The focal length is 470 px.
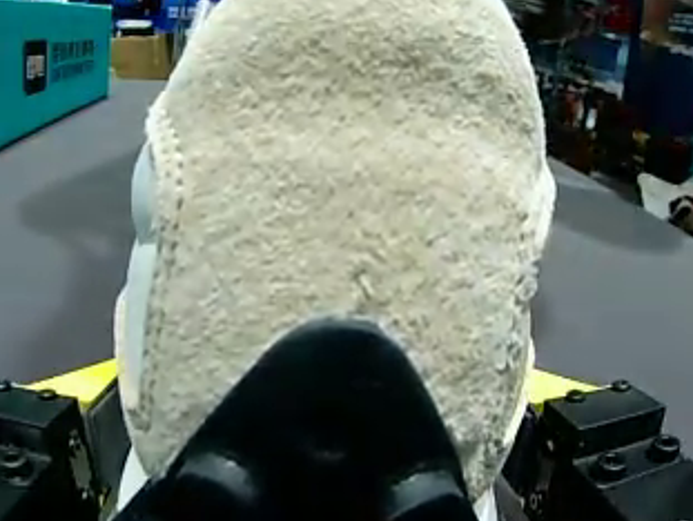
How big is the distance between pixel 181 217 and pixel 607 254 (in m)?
0.296

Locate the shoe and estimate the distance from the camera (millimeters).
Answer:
(337, 152), 66 millimeters

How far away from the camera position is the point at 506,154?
70 mm

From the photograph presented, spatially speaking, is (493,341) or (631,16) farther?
(631,16)

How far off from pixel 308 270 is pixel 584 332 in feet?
0.590

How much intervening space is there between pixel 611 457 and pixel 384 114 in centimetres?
7.0

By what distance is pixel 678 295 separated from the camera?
238mm

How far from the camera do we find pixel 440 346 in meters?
0.067

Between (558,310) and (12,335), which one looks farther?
(558,310)

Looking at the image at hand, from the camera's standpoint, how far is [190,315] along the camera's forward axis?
0.065m

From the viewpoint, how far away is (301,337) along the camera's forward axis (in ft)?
0.204

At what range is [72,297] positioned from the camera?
177mm

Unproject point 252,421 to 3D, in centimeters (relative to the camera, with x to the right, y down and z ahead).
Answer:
(-1.2, 2.2, 5.9)

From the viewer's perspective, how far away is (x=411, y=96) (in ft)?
0.219

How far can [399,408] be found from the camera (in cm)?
6.1

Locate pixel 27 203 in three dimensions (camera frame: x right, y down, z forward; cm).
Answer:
(-20.4, -3.0, 25.2)

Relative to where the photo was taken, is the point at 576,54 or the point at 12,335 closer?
the point at 12,335

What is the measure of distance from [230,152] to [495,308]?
0.149 feet
